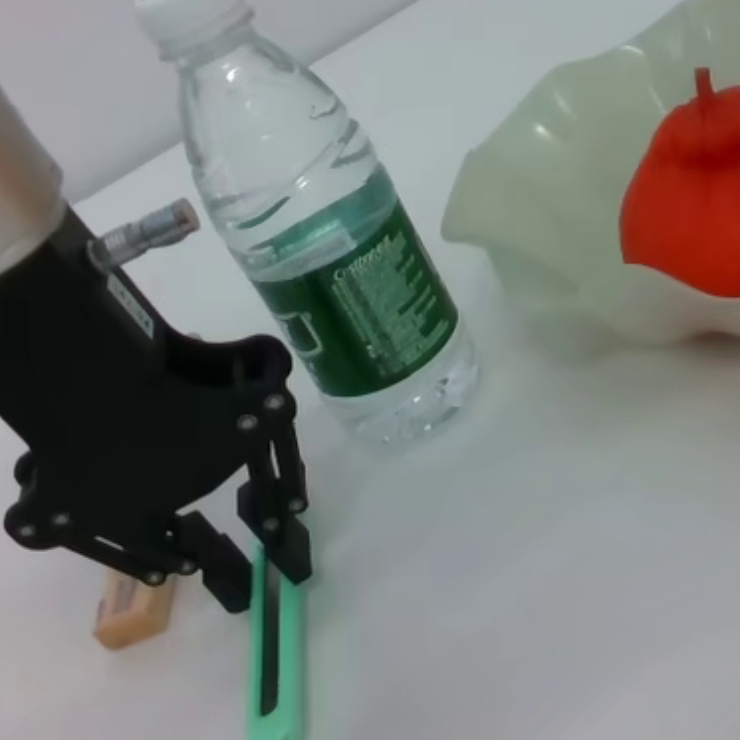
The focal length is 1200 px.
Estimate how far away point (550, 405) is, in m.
0.426
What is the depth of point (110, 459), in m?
0.330
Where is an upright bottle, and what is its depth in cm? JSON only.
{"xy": [310, 254], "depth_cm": 39.3}
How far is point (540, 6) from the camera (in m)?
0.777
